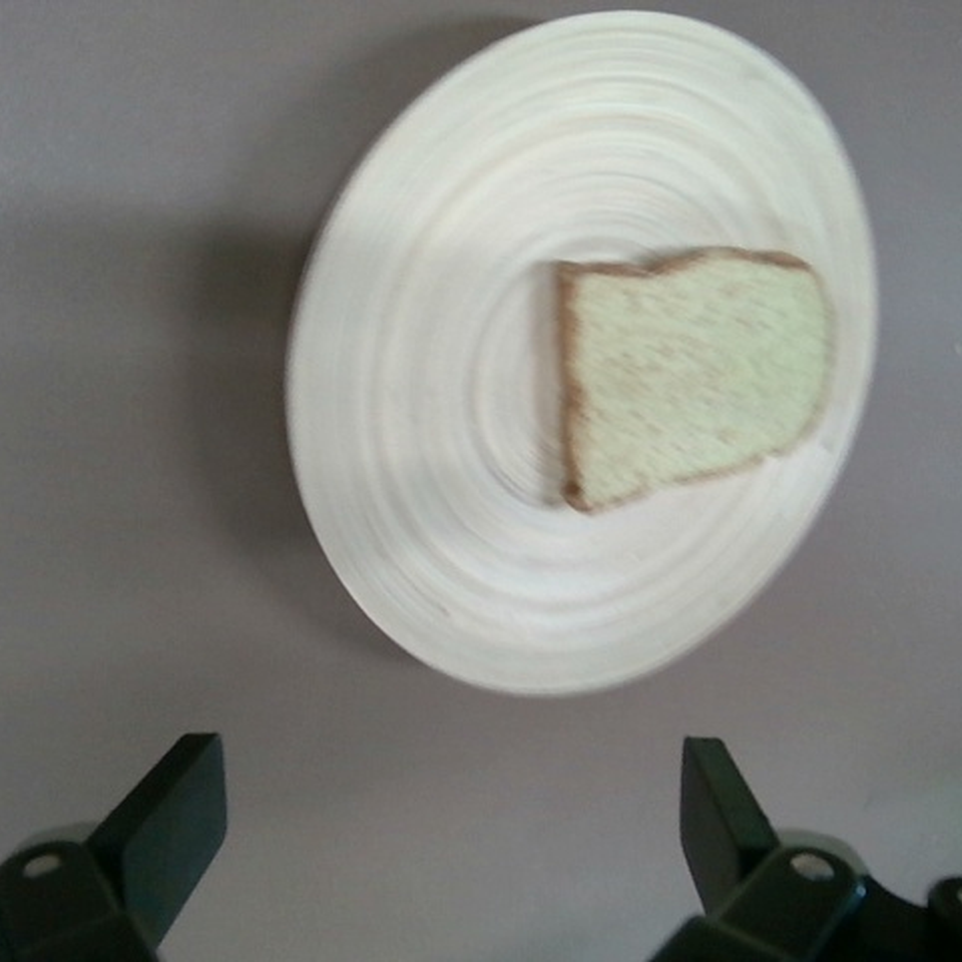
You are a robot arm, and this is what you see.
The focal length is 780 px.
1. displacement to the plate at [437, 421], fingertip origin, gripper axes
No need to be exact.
Getting the fingertips onto the plate requires moving 1 inch left, 3 inches up and 7 inches forward.
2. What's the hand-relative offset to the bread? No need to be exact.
Relative to the jaws and in their own frame, the bread is 4 inches right, 4 inches up and 9 inches forward.
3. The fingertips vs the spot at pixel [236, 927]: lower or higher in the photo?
The fingertips are higher in the photo.
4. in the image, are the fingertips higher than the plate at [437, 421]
No.
